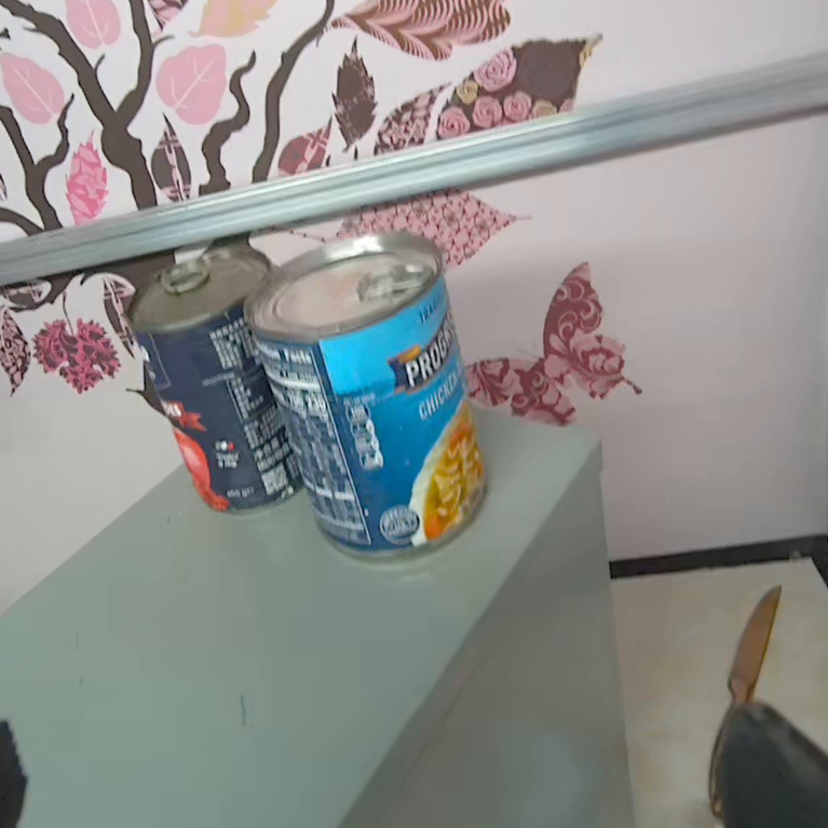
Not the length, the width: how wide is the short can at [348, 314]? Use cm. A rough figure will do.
The width across the short can at [348, 314] works out to 7 centimeters.

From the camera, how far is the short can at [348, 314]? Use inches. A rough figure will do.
From where the picture was taken, the short can at [348, 314] is about 11 inches away.

